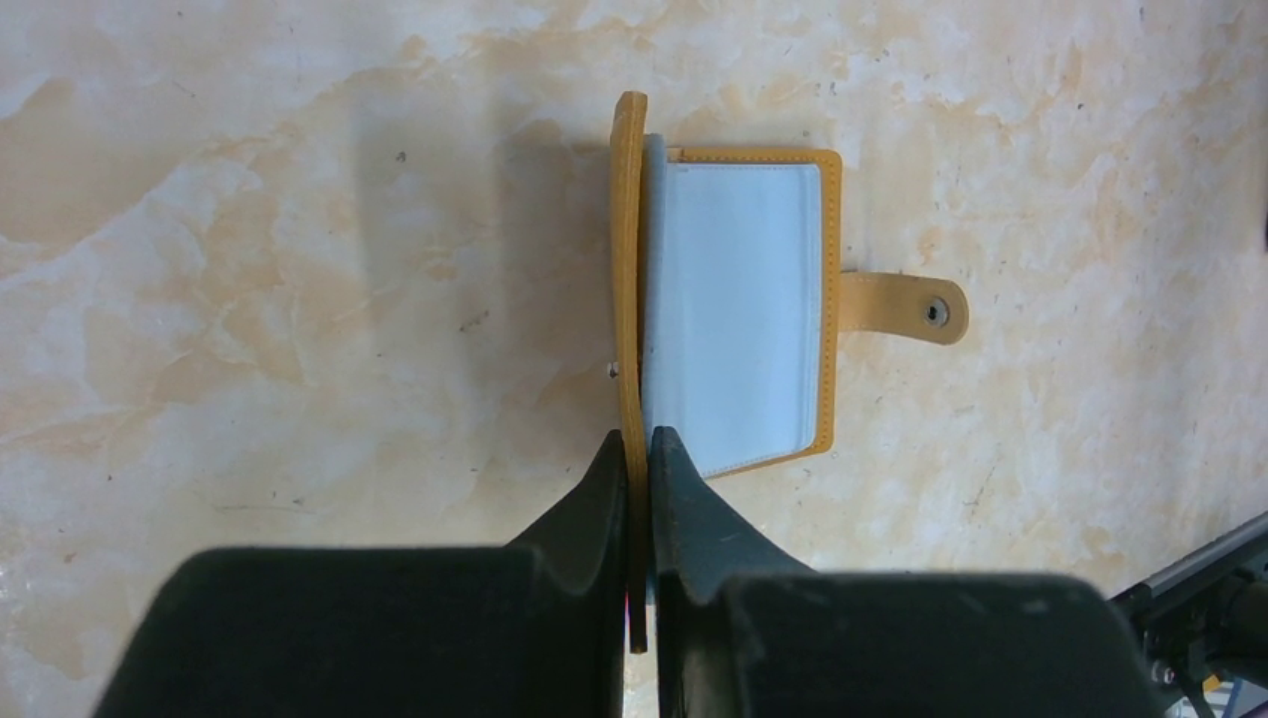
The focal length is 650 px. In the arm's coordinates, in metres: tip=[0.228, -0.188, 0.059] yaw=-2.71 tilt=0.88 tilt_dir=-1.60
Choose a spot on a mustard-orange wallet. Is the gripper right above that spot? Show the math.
Mustard-orange wallet: pixel (737, 298)
Spot straight below the gripper: (570, 410)
Offset right in the picture ≈ 0.045 m
Offset up in the picture ≈ 0.033 m
Picture right, in the arm's axes = (cos(yaw), sin(yaw)) = (cos(-2.71), sin(-2.71)) = (-0.908, -0.418)
Picture up, in the arm's axes = (-sin(yaw), cos(yaw)) = (0.418, -0.908)
Move = offset right × picture right + offset up × picture up = 0.045 × (-0.908, -0.418) + 0.033 × (0.418, -0.908) = (-0.027, -0.049) m
New position = tip + move = (0.228, -0.188) + (-0.027, -0.049) = (0.201, -0.237) m
Length of the move = √((-0.027)² + (-0.049)²) = 0.056 m
Lined up (within 0.02 m)? 0.056 ≥ 0.02, so no
